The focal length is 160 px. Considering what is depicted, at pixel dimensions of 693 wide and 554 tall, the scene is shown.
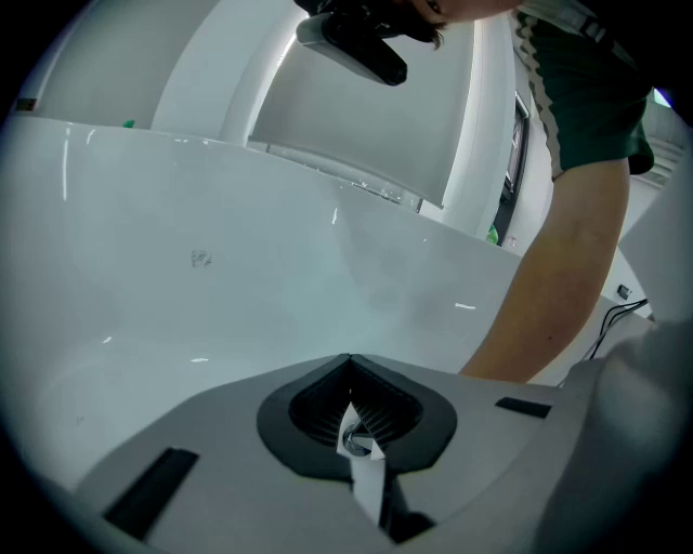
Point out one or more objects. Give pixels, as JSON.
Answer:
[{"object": "bare forearm", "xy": [563, 272]}]

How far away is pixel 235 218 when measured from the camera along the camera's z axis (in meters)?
0.245

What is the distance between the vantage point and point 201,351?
266 millimetres

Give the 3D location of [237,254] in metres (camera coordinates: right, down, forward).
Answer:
(-0.201, -0.039, 0.265)

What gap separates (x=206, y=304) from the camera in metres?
0.266

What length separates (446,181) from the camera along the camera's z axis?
1.880 ft

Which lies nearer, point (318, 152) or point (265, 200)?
point (265, 200)

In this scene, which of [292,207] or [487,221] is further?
[487,221]

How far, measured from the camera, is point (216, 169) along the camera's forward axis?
0.676 feet

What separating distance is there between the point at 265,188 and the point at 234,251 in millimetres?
125

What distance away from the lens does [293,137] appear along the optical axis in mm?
383

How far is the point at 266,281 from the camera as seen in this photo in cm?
29.2

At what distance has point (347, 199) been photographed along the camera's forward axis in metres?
0.288

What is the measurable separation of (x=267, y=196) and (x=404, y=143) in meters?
0.524

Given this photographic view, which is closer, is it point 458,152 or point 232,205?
point 232,205

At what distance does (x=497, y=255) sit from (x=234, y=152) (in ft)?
1.748

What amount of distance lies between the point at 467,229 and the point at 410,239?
38.3 centimetres

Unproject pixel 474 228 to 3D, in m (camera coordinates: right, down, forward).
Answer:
(0.459, -0.172, 0.495)
